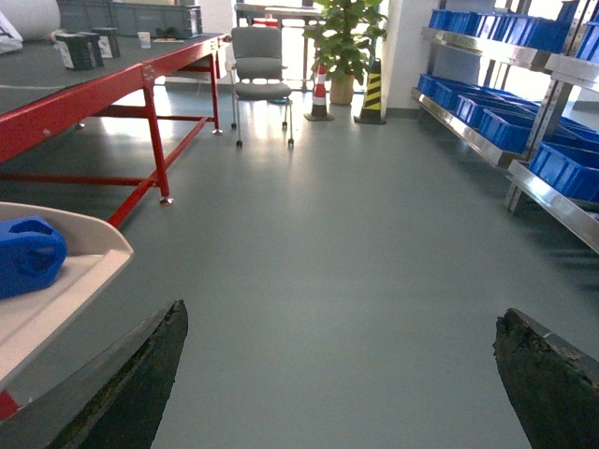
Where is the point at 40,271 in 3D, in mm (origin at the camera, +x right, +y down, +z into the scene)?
(-205, 32, 287)

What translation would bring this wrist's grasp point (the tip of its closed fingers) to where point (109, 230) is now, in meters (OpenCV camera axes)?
(-0.181, -0.023, 0.223)

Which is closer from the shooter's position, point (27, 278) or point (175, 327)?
point (175, 327)

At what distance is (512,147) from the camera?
232.4 centimetres

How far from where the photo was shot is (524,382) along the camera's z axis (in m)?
0.087

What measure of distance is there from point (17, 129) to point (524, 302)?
77.90 inches

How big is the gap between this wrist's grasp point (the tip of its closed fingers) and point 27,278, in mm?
284

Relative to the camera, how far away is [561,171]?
180.4 cm

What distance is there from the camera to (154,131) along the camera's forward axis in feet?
6.795

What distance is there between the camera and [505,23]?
7.684 feet

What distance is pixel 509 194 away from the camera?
2.410 meters

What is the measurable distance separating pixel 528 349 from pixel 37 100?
1482mm

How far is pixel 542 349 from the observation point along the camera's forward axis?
0.081 m

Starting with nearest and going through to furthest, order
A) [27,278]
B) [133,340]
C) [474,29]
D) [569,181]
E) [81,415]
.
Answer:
[81,415]
[133,340]
[27,278]
[569,181]
[474,29]

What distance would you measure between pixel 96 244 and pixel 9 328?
0.091m

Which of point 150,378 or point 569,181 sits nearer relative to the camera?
point 150,378

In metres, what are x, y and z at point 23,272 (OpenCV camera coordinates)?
(-0.213, 0.032, 0.280)

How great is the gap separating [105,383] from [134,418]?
0.010 m

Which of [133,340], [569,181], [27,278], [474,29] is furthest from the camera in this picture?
[474,29]

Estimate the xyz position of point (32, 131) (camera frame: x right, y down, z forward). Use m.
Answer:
(-0.808, -0.292, 1.097)

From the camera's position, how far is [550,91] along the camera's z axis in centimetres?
202.7

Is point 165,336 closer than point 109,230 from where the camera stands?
Yes

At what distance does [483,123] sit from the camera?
2.573 metres

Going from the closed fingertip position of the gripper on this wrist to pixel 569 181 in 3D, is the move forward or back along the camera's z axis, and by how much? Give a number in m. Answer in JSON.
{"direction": "forward", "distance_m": 1.662}

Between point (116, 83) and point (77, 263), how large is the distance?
1.557 metres

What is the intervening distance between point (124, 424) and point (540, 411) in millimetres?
87

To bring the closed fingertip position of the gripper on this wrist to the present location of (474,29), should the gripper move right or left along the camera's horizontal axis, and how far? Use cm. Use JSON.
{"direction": "right", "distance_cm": 123.8}
